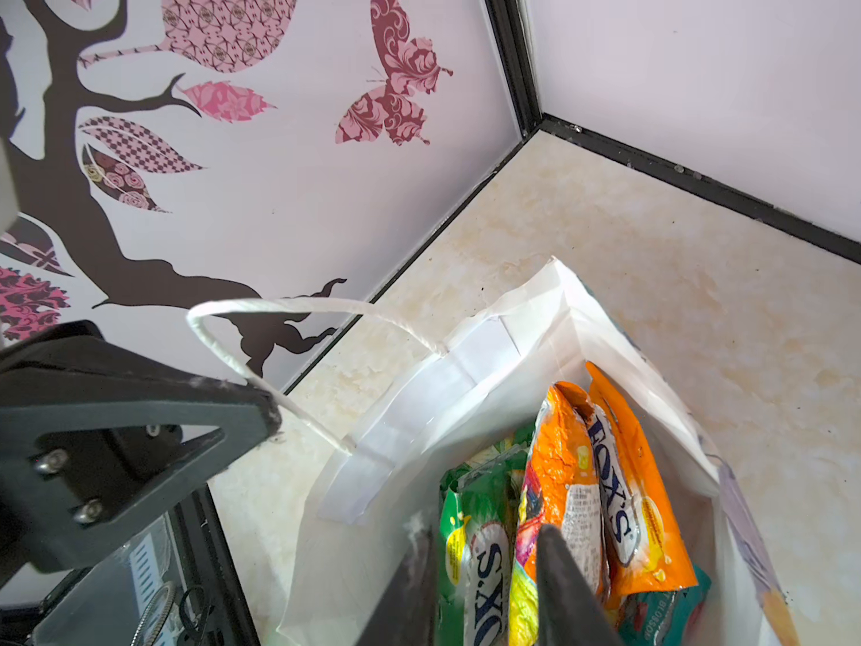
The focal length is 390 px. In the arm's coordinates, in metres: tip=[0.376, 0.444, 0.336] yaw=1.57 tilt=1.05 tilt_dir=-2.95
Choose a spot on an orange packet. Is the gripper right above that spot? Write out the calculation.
Orange packet: pixel (560, 454)
Where the gripper would land: (590, 569)
Offset right in the image ≈ 0.011 m (measured in the arm's xy plane; from this camera angle, the point appears left of the landing spot)
Offset up in the image ≈ 0.043 m
Image right, in the arm's axes = (cos(yaw), sin(yaw)) = (cos(1.57), sin(1.57)) = (0.001, 1.000)
Image up, in the arm's axes = (-sin(yaw), cos(yaw)) = (-1.000, 0.001)
Move = offset right × image right + offset up × image up = 0.011 × (0.001, 1.000) + 0.043 × (-1.000, 0.001) = (-0.043, 0.011) m
Target = tip + move = (0.376, 0.444) + (-0.043, 0.011) = (0.333, 0.455) m
Distance to move = √((-0.043)² + 0.011²) = 0.044 m
Lined up (within 0.02 m)? 0.044 ≥ 0.02, so no
